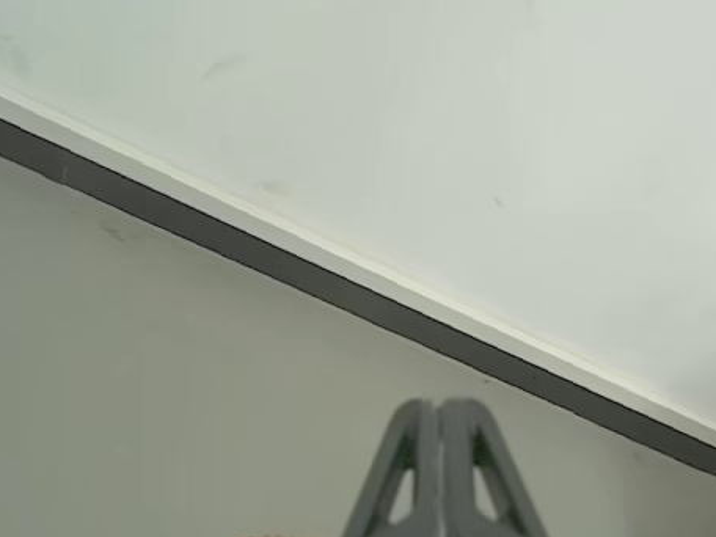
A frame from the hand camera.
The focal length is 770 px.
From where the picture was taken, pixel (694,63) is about 0.653 metres away.
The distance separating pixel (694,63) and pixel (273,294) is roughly 0.457 metres.
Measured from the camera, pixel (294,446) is 0.679 metres away.
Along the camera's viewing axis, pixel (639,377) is 0.852 metres out.
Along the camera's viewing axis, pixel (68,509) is 0.549 metres out.
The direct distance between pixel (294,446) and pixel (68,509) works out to 0.200 metres.
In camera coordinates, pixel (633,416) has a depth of 0.876 metres.
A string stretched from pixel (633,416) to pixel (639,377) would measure 0.056 metres.
